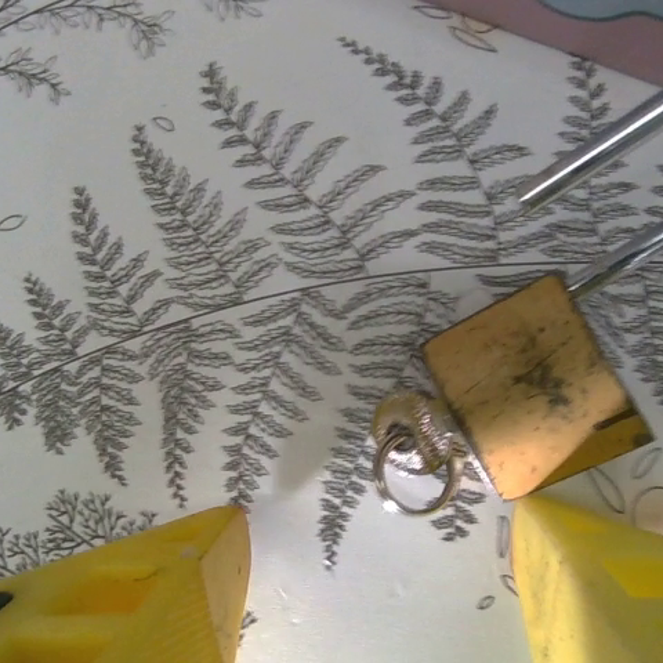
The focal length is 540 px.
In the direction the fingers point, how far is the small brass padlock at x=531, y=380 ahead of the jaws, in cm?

About 1 cm along the axis.

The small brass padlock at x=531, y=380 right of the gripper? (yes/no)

yes

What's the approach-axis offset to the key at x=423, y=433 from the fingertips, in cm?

1 cm ahead.

